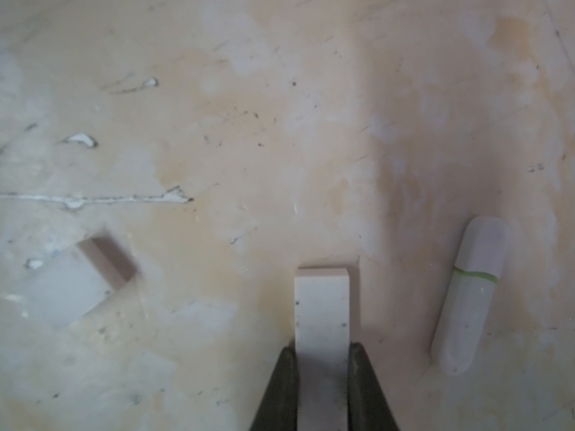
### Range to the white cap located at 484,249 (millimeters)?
107 millimeters

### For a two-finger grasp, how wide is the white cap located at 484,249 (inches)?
0.8 inches

